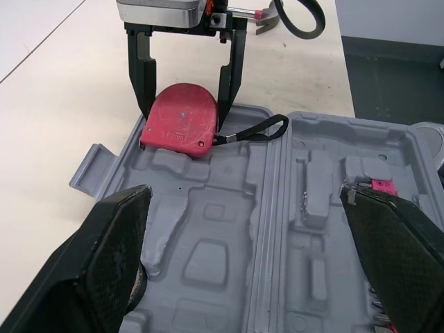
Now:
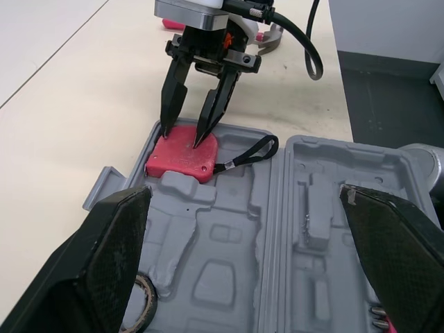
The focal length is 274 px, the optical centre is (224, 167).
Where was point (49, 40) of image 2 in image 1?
[42, 22]
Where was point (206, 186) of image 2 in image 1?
[199, 165]
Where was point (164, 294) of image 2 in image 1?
[153, 273]
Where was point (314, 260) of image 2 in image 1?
[312, 239]
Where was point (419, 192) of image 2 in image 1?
[426, 170]
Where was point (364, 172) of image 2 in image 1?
[367, 149]
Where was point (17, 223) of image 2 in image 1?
[6, 204]
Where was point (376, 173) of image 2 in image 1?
[380, 150]
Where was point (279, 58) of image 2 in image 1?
[278, 36]
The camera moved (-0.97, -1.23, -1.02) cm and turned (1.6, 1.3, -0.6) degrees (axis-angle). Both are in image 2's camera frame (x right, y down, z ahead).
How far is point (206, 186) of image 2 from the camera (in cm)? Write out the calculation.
Same point in image 1: (199, 165)
Lens distortion: small
With the camera's turn undone = (199, 165) rotated by (-1.6, -1.3, 0.6) degrees = (193, 172)
Shift in y = 172 - 186 = -14 px
Pixels from centre = 172 - 167 = 5 px
Depth = (focal length * move down - pixels from centre * move ahead) / shift = (274 * (-1.23) - 5 * (-1.02)) / (-14) = (-337.02 - (-5.1)) / (-14) = -331.92 / (-14) = 23.7 cm
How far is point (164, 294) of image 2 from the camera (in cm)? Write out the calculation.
Same point in image 1: (153, 273)
Lens distortion: small
With the camera's turn undone = (153, 273) rotated by (-1.6, -1.3, 0.6) degrees = (144, 282)
Shift in x = 144 - 164 = -20 px
Pixels from centre = 144 - 224 = -80 px
Depth = (focal length * move right - pixels from centre * move ahead) / shift = (274 * (-0.97) - (-80) * (-1.02)) / (-20) = (-265.78 - 81.6) / (-20) = -347.38 / (-20) = 17.4 cm
